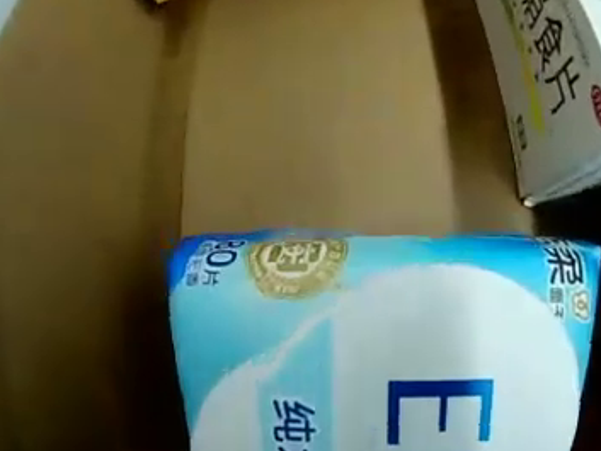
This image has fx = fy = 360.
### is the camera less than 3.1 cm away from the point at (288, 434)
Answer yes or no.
no

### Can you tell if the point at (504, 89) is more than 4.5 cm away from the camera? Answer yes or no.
yes

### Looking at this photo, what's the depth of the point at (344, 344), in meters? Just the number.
0.057

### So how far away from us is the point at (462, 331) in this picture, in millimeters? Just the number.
53

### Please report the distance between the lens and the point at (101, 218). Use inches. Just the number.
3.3

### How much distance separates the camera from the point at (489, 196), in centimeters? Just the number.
10.6

